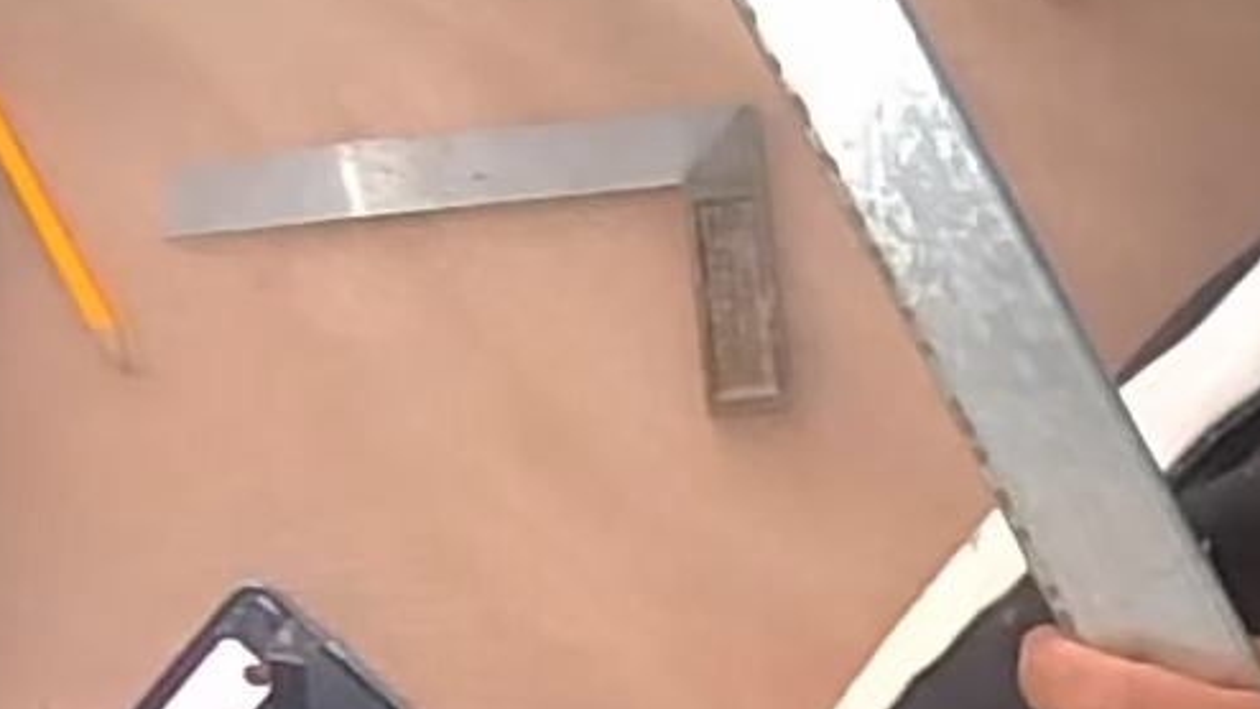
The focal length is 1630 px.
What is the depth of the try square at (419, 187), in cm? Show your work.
Edges: (171, 237), (770, 183)
Real size ≈ 19.8 cm
Size in the image = √((770 − 171)² + (237 − 183)²) = 601 px
Distance = focal length × real size ÷ size in the image = 1630 × 19.8 ÷ 601 = 53.7 cm
